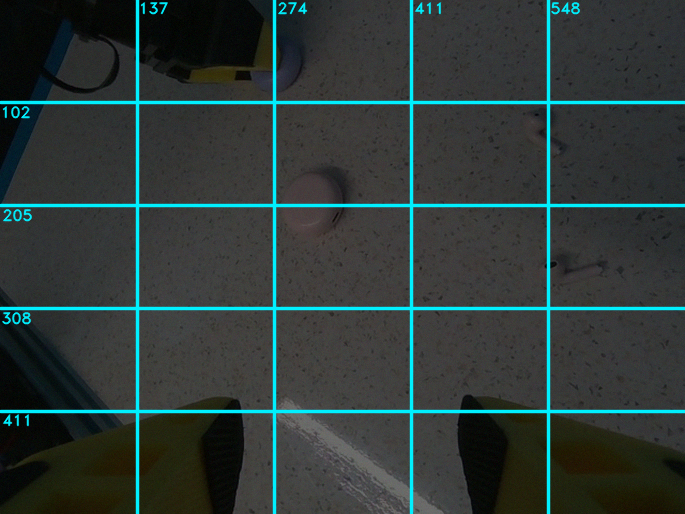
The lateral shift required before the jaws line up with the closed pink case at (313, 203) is 1.0in left.
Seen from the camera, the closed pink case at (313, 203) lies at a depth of 12.1in.
